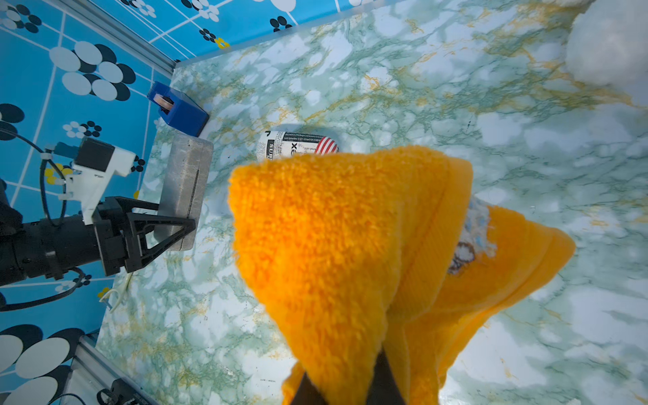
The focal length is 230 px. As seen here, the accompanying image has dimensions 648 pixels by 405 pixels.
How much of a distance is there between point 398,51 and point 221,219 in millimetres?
418

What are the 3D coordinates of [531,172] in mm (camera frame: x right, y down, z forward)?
(222, -28, 258)

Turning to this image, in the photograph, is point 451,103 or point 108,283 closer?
point 451,103

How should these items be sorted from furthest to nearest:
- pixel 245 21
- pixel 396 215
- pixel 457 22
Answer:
pixel 245 21
pixel 457 22
pixel 396 215

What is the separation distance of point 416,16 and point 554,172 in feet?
0.96

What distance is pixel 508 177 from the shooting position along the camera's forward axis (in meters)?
0.27

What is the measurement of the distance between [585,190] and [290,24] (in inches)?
22.54

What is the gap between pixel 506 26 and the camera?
30.3cm

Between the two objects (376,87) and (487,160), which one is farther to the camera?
(376,87)

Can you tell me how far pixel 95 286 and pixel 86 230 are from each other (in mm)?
476

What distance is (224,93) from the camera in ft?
1.73

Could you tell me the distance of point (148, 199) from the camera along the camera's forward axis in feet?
1.85

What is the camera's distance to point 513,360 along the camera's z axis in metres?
0.23

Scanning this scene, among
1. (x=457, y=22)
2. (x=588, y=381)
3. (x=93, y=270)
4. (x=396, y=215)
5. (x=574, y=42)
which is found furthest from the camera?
(x=93, y=270)

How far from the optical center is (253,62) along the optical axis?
1.662 ft

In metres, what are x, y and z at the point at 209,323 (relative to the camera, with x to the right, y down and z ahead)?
(-0.225, 0.206, 0.398)

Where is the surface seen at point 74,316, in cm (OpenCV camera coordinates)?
(-63.6, 26.5, 54.9)

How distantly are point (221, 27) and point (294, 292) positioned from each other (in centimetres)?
68.6

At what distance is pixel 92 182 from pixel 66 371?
614 mm

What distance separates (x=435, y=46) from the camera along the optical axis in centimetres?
33.7

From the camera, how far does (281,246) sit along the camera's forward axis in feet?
0.20

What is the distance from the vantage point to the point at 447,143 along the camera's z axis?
30.1 centimetres

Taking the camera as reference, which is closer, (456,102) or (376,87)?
(456,102)
